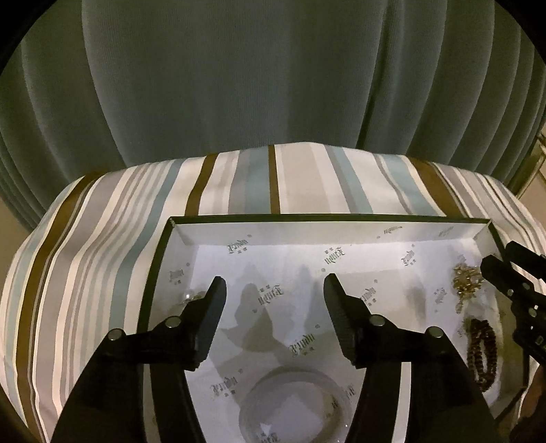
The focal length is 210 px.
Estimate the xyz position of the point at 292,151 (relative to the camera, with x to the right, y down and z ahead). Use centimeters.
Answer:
(2.4, -8.9, 25.9)

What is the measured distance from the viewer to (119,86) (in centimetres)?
31.5

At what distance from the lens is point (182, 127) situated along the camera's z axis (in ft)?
1.44

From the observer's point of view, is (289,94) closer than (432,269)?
No

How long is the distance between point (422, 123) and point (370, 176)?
495 mm

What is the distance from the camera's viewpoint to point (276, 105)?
1.363 ft

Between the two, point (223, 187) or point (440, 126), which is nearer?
point (223, 187)

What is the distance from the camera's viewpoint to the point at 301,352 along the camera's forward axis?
11.8 cm

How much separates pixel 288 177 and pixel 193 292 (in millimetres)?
150

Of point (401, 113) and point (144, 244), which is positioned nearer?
point (144, 244)

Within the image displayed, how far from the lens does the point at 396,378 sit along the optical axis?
0.145ft

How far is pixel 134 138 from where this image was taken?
0.44m

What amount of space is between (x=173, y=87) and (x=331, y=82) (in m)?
0.34

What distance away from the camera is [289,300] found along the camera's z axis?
0.14 m

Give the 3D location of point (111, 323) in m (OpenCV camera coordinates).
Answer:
(-0.135, 0.083, 0.122)

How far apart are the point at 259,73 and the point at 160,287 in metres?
0.42

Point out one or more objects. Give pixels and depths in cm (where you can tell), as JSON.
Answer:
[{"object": "brooch", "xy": [467, 281]}, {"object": "clear bangle", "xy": [294, 407]}, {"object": "shallow box", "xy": [328, 218], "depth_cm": 14.9}, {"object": "pearl ring", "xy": [191, 296]}, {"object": "grey-green curtain", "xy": [273, 84], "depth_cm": 37.3}]

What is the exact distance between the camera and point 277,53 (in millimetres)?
319
